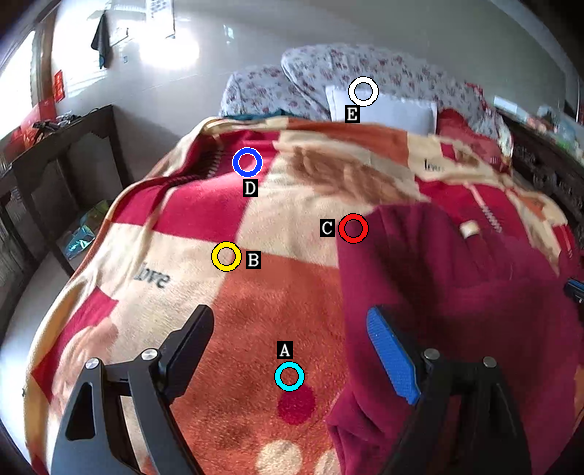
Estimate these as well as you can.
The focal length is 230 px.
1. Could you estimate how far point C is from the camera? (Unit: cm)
about 16.9 centimeters
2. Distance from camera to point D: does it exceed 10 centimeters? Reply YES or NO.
YES
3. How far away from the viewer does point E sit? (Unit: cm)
about 61.6 centimeters
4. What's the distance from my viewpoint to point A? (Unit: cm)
about 14.7 centimeters
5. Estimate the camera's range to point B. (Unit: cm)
about 20.6 centimeters
